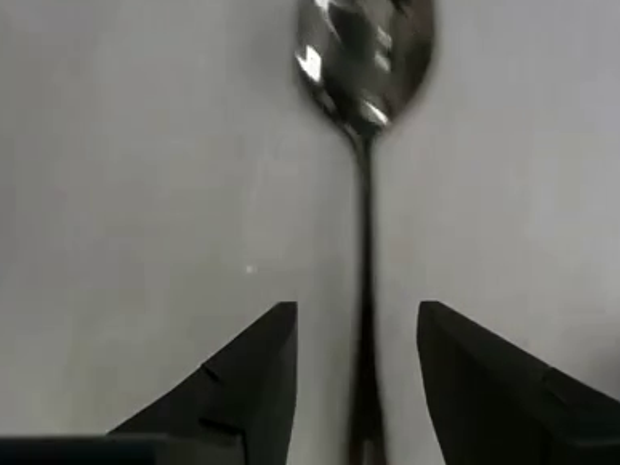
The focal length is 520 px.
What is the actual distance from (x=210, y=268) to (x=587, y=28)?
0.12 meters

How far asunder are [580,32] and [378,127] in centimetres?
6.8

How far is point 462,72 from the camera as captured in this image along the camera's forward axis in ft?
0.46

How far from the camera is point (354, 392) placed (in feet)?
0.41

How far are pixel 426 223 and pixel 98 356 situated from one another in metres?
0.09

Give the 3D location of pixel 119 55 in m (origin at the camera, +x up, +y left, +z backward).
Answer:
(0.046, 0.049, -0.137)

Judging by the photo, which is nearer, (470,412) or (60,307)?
(470,412)

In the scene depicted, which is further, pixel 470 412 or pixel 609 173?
pixel 609 173

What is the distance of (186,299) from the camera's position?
12.9 cm

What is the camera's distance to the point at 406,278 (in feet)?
0.43

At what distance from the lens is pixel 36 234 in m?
0.13

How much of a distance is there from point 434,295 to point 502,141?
1.81 inches

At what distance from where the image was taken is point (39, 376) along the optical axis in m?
0.12

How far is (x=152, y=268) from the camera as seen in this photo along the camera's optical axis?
13.0cm

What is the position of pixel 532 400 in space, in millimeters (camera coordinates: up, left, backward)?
(-21, -28, -64)

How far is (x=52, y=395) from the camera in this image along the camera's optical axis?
0.407 feet

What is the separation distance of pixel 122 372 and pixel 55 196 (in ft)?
0.15

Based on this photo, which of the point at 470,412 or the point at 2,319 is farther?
the point at 2,319

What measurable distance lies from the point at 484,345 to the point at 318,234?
0.06 meters

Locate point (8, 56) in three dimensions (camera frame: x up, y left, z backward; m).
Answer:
(0.045, 0.077, -0.136)

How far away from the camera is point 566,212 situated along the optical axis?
0.14m
